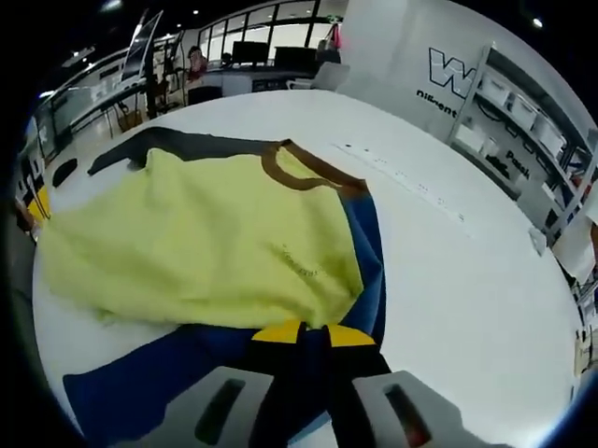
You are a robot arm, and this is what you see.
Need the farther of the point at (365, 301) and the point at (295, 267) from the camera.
point at (295, 267)

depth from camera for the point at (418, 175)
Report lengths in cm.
30.8

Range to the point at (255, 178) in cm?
20.4

